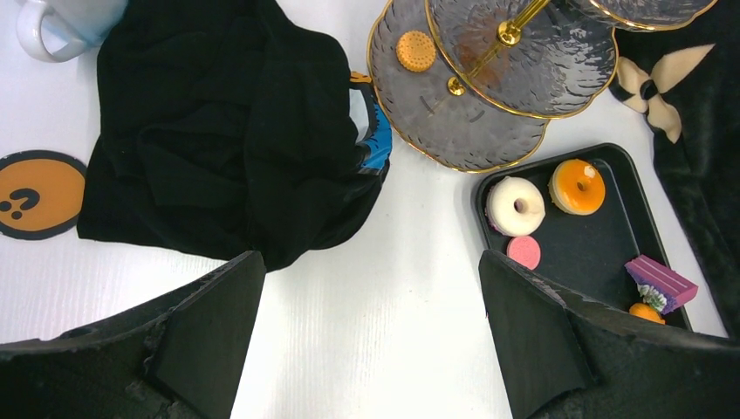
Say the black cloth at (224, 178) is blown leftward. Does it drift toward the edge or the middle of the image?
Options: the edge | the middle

the edge

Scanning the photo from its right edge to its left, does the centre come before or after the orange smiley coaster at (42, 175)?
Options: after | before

before

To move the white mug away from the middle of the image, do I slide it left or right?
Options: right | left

left

